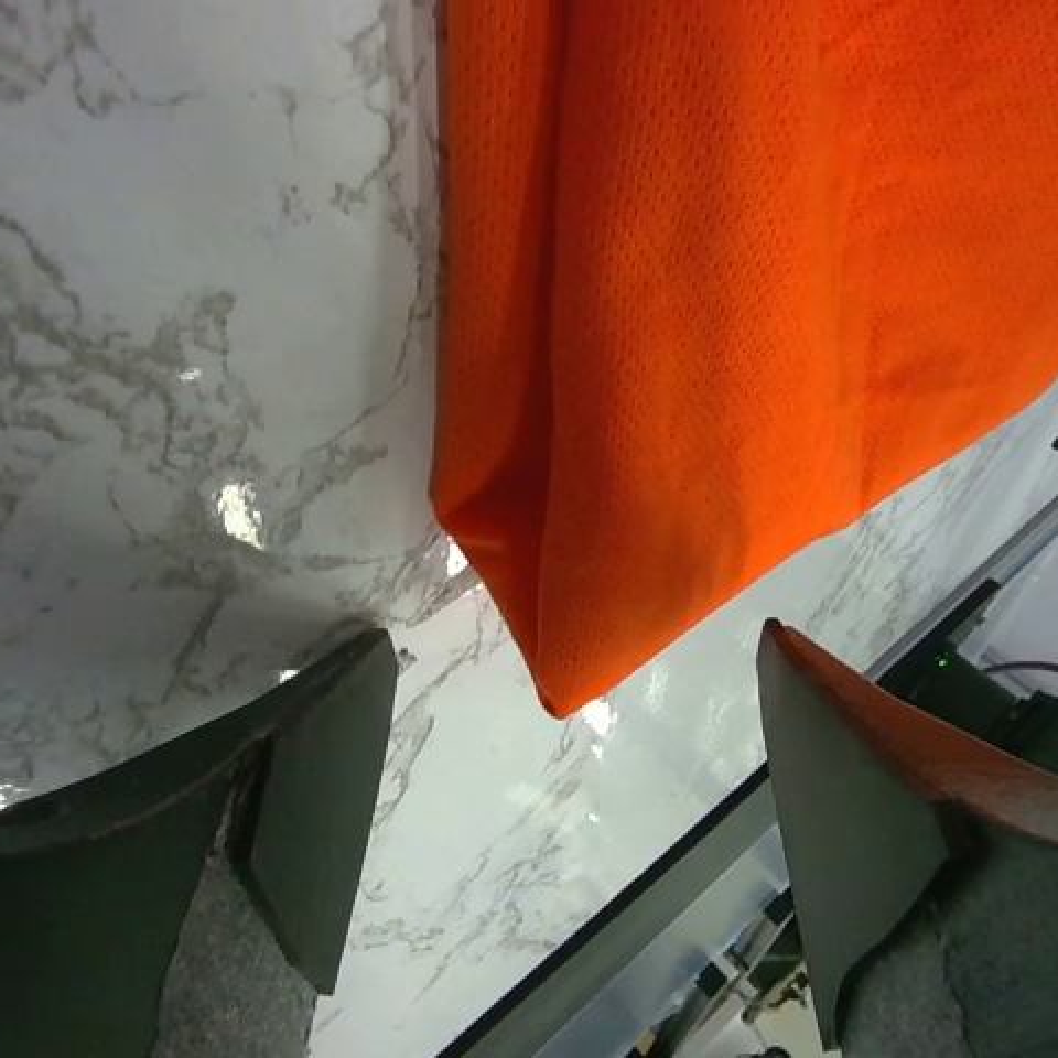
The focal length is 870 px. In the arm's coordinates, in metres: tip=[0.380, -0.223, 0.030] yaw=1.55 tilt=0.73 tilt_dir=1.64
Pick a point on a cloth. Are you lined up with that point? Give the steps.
Cloth: at (776, 247)
Where the gripper would land if lowered vertically: (567, 640)
Gap right in the image ≈ 0.030 m
Gap up in the image ≈ 0.067 m
Image right, in the arm's axes = (cos(yaw), sin(yaw)) = (cos(1.55), sin(1.55)) = (0.021, 1.000)
Image up, in the arm's axes = (-sin(yaw), cos(yaw)) = (-1.000, 0.021)
Move = gap right · image right + gap up · image up = 0.030 · (0.021, 1.000) + 0.067 · (-1.000, 0.021) = (-0.066, 0.031) m
New position = tip + move = (0.380, -0.223) + (-0.066, 0.031) = (0.314, -0.192) m
Length of the move = √((-0.066)² + 0.031²) = 0.073 m
Lined up (within 0.02 m)? 0.073 ≥ 0.02, so no
